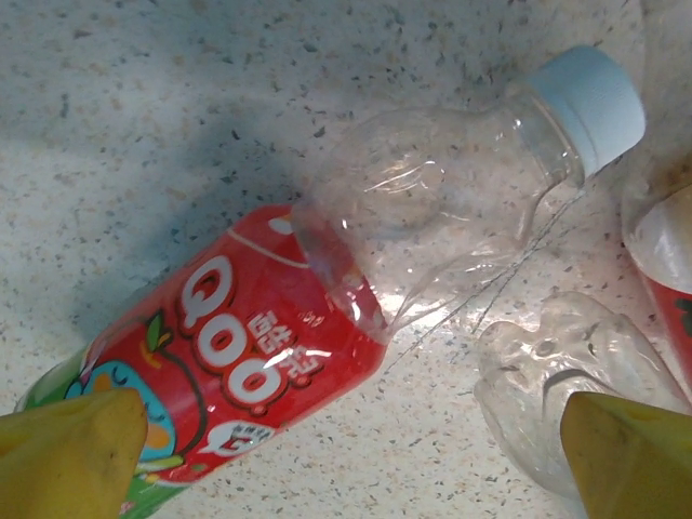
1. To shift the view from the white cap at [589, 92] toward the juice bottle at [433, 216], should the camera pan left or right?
Left
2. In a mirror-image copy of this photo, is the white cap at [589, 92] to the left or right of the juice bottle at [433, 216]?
Left
